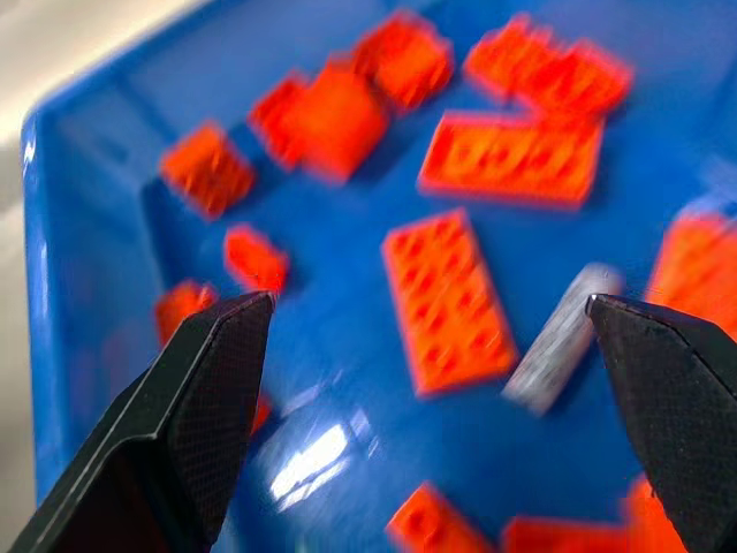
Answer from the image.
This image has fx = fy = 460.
Query: Distance of the surface at (341, 398) from the lens?
Result: approximately 15.7 cm
Query: Camera-to-surface at (534, 341) range?
Result: approximately 14.3 cm
Query: Which is nearer in depth, the surface at (181, 383) or the surface at (274, 489)?
Result: the surface at (181, 383)
Query: I'm wondering how far the surface at (341, 398) is from the surface at (478, 351).
Result: approximately 4.9 cm
